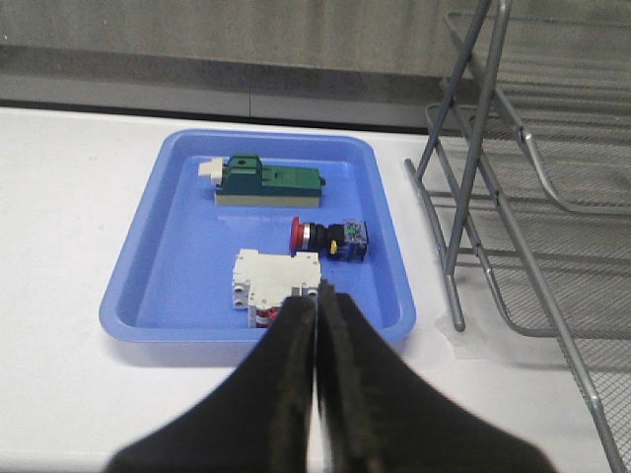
(1) Which has more distance from the camera: the surface at <194, 352> or the surface at <40, 212>?
Solution: the surface at <40, 212>
(2) Which has more distance from the camera: the surface at <399, 291> or the surface at <232, 239>?
Solution: the surface at <232, 239>
(3) Which has more distance from the camera: the surface at <84, 440> or the surface at <33, 298>?
Solution: the surface at <33, 298>
(4) So how far away from us is the surface at <562, 107> in this picture in centimeters?
Solution: The surface at <562, 107> sits about 49.2 centimetres away.
